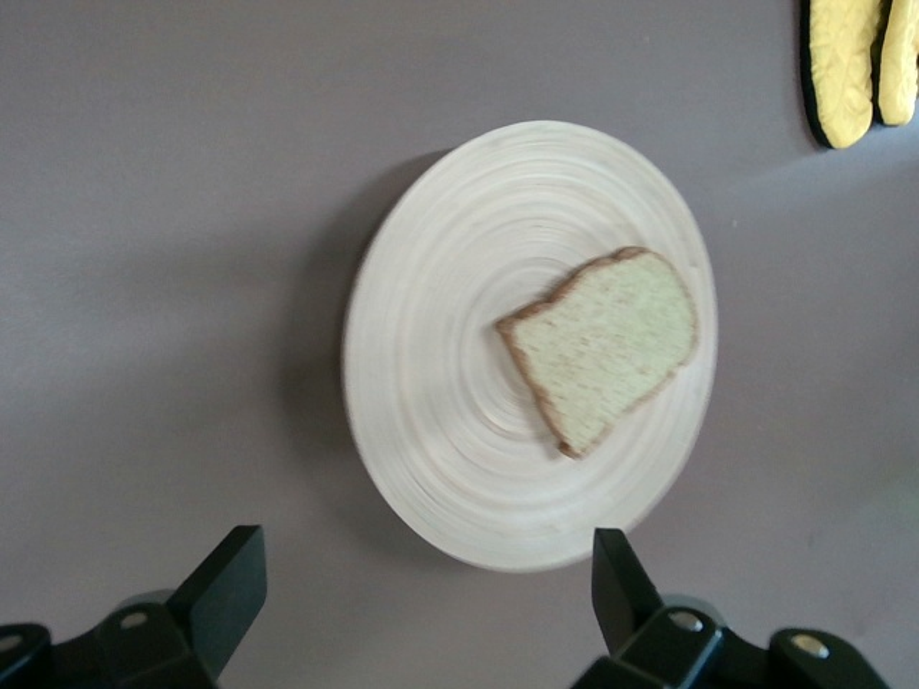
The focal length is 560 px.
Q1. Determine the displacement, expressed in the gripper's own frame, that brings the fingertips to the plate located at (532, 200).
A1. right: 5.6 centimetres; up: 14.4 centimetres; forward: 22.3 centimetres

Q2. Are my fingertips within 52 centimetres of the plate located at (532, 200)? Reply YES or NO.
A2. YES

